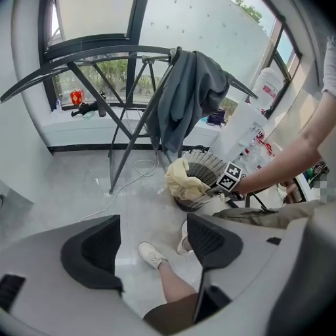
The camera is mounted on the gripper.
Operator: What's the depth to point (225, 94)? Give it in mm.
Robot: It's about 321mm away.
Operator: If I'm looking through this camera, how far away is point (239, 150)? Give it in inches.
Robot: Estimated at 46.0in.
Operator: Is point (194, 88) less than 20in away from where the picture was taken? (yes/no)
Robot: yes
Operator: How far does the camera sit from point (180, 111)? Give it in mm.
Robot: Roughly 318mm from the viewpoint.
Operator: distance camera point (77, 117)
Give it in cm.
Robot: 65.6cm, roughly.
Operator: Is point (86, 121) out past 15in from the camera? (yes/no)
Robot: yes
